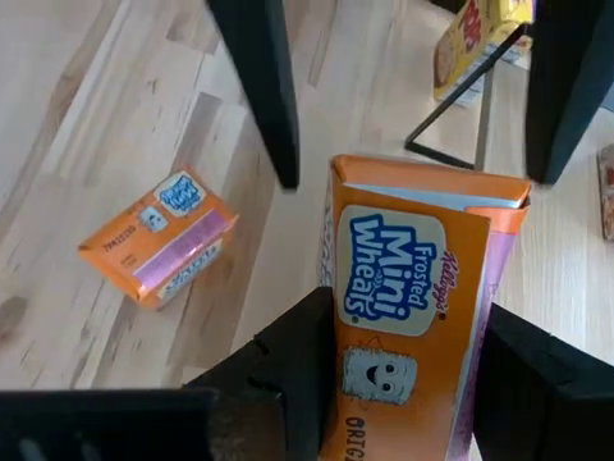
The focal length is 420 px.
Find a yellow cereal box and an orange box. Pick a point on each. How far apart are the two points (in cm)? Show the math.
Yellow cereal box: pixel (488, 21), depth ≈ 37.8 cm
Orange box: pixel (160, 242), depth ≈ 21.5 cm
Offset across the image ≈ 29.9 cm
Depth offset = 37.8 − 21.5 = 16.3 cm
Distance = √(offset across the image² + depth offset²) = √(29.9² + 16.3²) = 34.1 cm
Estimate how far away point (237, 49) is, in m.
0.09
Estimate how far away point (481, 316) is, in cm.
7.7
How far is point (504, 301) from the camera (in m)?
0.25
